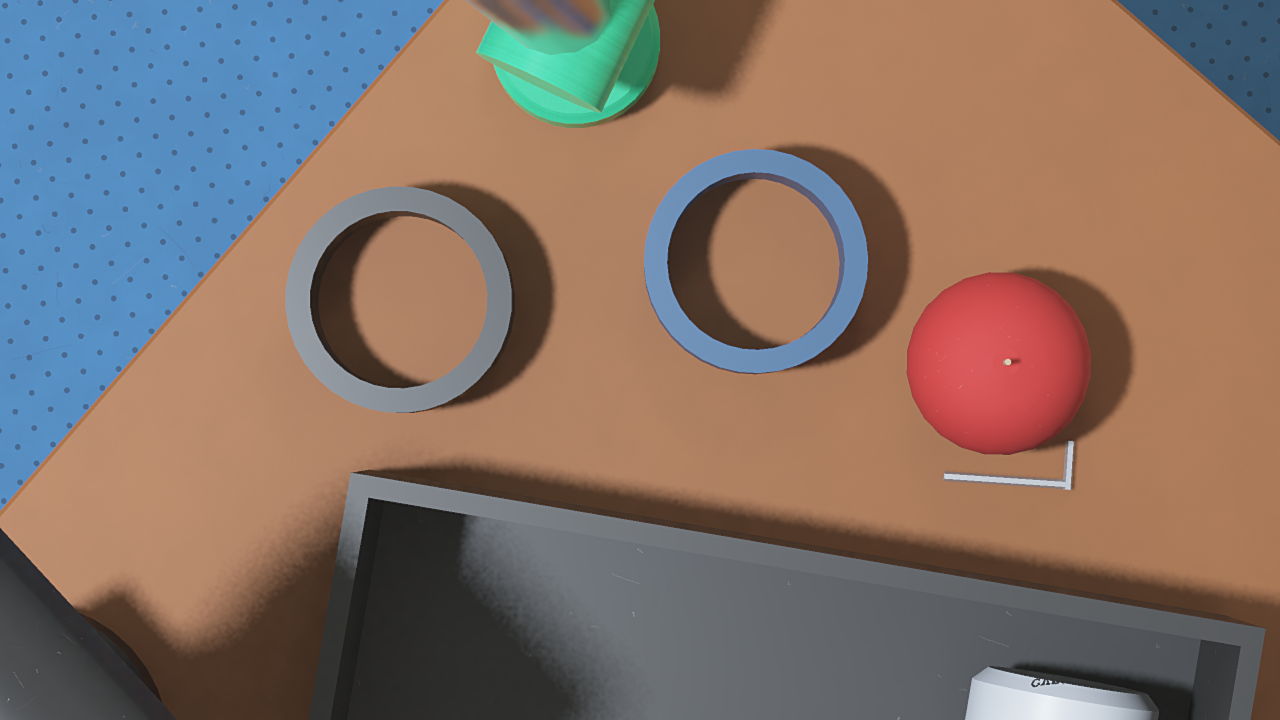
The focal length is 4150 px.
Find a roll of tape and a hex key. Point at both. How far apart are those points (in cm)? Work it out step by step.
Roll of tape: pixel (323, 251), depth ≈ 177.3 cm
Hex key: pixel (1020, 479), depth ≈ 181.6 cm
Gap across the image ≈ 31.7 cm
Depth gap = 181.6 - 177.3 = 4.3 cm
Total distance = √(gap across the image² + depth gap²) = √(31.7² + 4.3²) = 32.0 cm
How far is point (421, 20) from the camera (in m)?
2.618
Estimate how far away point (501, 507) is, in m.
1.700
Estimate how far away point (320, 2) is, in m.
2.618
